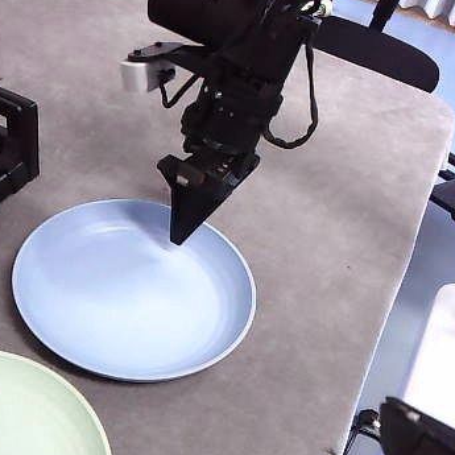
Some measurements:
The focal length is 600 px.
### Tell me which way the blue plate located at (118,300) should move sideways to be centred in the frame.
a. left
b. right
b

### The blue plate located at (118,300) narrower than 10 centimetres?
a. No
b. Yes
a

